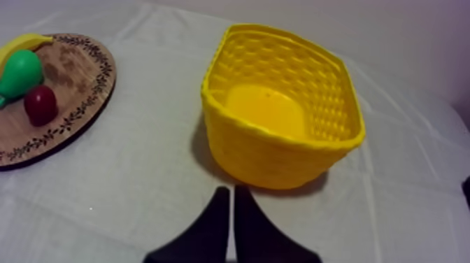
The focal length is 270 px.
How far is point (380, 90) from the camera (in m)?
0.56
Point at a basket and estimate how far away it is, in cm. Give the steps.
Position in the image: (266, 157)
Endpoints: (204, 79), (354, 148)
Size in pixels = √((354 − 204)² + (148 − 79)²) = 165 px
True size ≈ 16.2 cm
Distance = focal length × true size ÷ size in pixels = 270 × 16.2 ÷ 165 = 26.5 cm
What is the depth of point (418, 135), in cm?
48.4
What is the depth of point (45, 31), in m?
0.42
